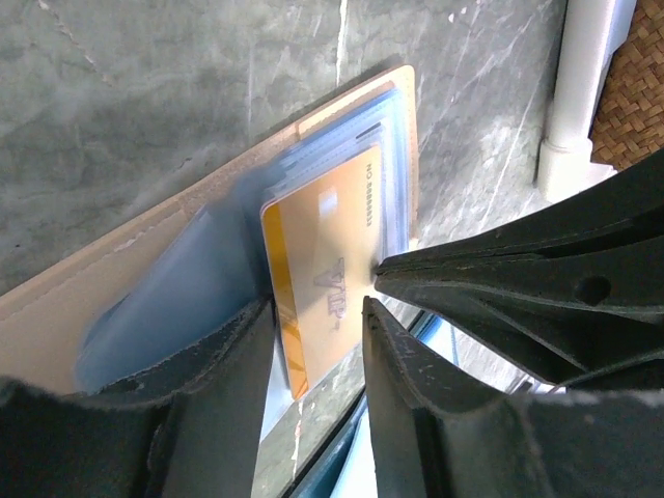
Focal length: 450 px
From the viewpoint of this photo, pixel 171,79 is 0.105 m away.
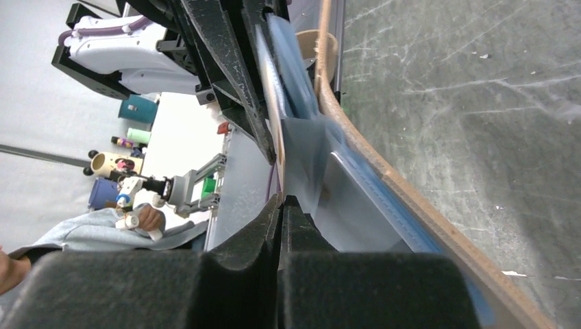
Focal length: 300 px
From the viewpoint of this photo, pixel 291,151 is 0.128 m away.
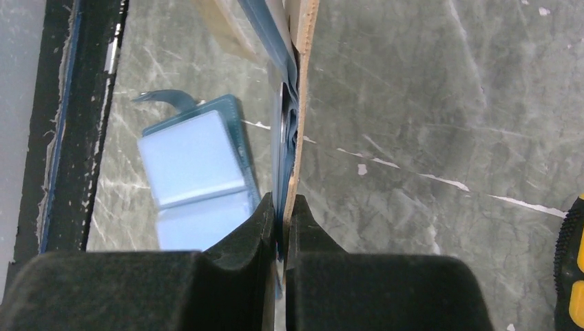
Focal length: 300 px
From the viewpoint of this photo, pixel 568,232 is 0.141 m away.
